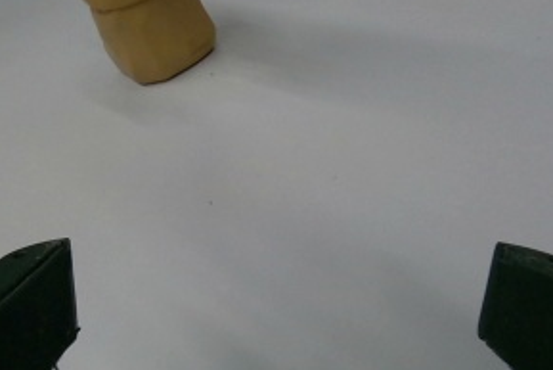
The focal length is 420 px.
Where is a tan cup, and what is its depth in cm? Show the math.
Position in the image: (155, 23)
Opposite edges: (102, 37), (215, 37)
Span in the image = 215 - 102 = 113 px
Real span ≈ 8.2 cm
Distance = focal length * real span / span in the image = 420 * 8.2 / 113 = 30.5 cm
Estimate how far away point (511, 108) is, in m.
0.22
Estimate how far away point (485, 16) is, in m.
0.28
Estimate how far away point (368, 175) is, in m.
0.21
